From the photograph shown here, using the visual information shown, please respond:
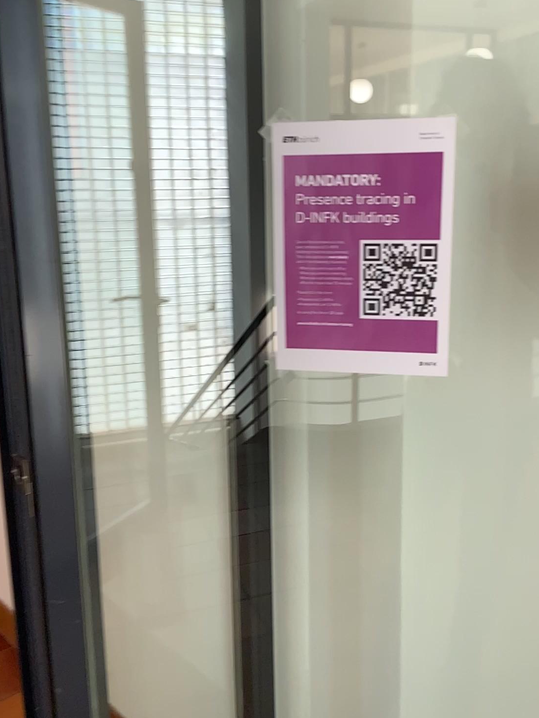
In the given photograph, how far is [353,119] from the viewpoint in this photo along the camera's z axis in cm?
135

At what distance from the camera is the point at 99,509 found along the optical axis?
2.05m

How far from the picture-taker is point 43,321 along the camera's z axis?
105 centimetres

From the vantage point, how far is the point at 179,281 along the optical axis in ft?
5.42

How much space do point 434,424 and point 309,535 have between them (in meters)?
0.33

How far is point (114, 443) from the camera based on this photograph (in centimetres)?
200

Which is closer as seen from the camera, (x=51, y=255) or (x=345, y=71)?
(x=51, y=255)

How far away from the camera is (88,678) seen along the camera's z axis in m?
1.17

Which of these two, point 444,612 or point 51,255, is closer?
point 51,255

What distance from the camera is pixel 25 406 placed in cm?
108

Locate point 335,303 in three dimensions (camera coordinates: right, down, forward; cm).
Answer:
(8, -7, 94)

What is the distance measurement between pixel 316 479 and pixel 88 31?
1.13 meters

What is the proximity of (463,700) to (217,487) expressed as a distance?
2.19 ft

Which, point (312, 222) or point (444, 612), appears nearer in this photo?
point (312, 222)

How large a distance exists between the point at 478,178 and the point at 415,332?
0.57 m

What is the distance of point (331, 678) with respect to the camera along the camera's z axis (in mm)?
1637

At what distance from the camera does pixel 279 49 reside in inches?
50.2

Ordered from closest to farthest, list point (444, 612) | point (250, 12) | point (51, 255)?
point (51, 255) → point (250, 12) → point (444, 612)

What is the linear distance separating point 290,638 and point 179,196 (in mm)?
902

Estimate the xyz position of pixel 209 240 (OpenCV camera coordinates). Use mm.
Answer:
(-118, -234, 1546)

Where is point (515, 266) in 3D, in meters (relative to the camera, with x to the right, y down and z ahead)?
(0.43, -0.16, 1.35)

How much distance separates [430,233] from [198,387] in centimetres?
86

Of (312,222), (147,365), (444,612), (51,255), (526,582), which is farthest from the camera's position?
(147,365)
